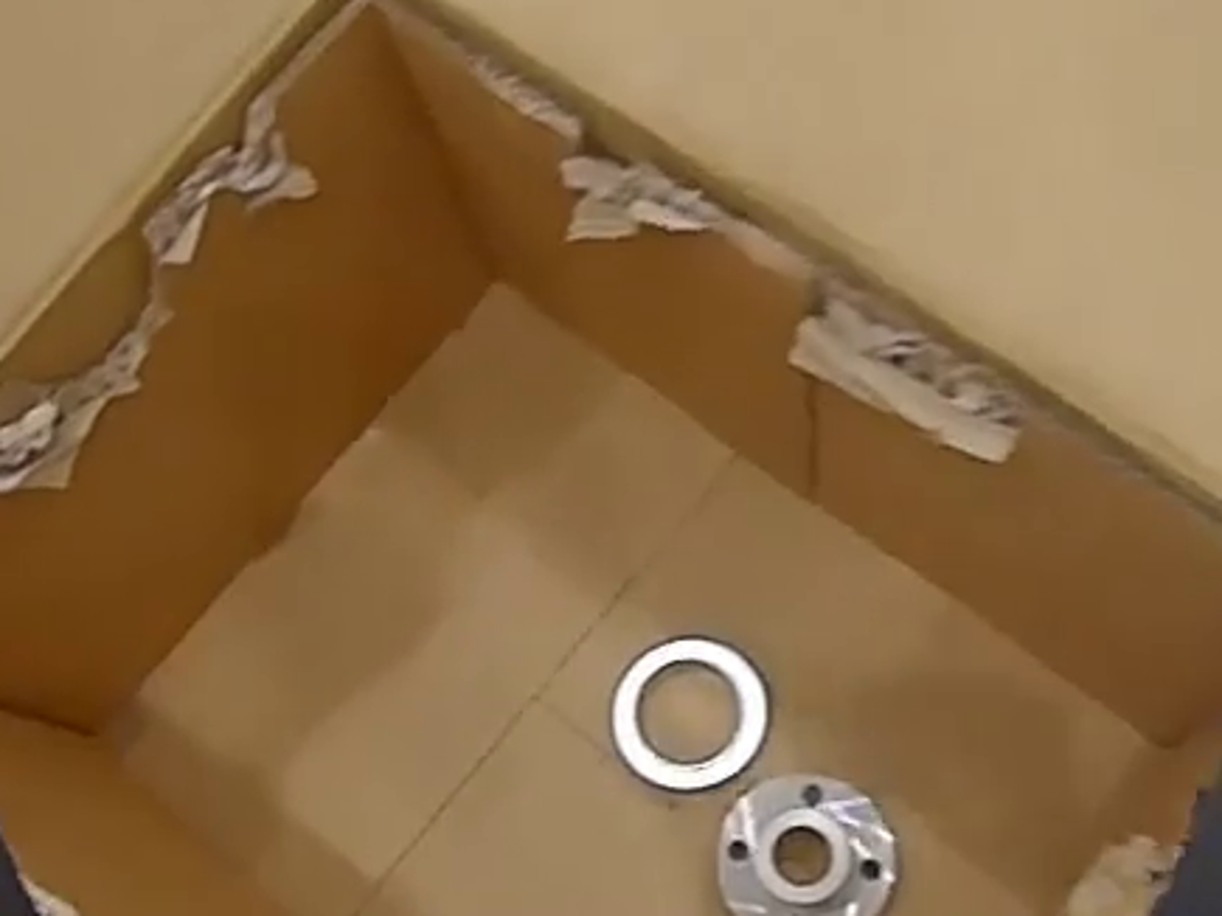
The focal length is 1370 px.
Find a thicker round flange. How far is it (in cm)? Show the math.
Position in the image: (799, 864)
Edge pixels: (717, 865), (897, 865)
Apparent size = 897 - 717 = 180 px
Real size: about 5.6 cm
Distance from the camera = focal length * real size / apparent size = 1370 * 5.6 / 180 = 42.6 cm
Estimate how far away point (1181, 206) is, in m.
0.293
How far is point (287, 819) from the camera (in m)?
0.461
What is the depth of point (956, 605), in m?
0.449
